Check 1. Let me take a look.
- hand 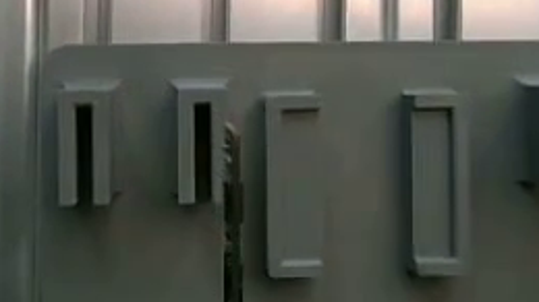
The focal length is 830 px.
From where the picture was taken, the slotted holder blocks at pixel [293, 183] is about 265 mm away.
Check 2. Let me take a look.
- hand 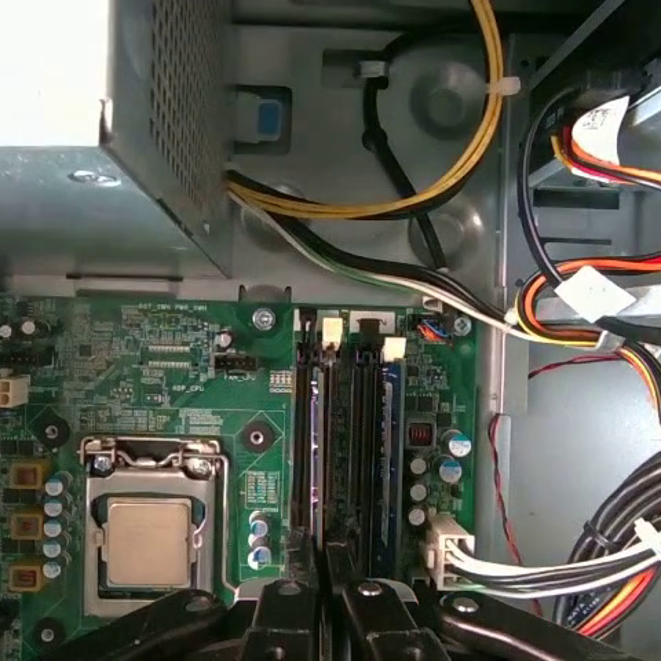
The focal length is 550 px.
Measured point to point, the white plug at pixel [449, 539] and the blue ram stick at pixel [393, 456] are 32 mm apart.
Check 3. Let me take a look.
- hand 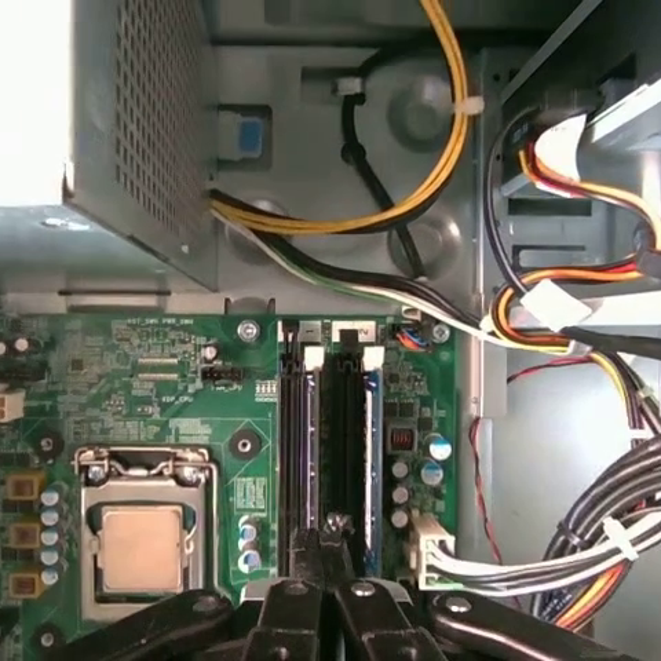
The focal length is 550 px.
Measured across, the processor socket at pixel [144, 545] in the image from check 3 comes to 31 mm.
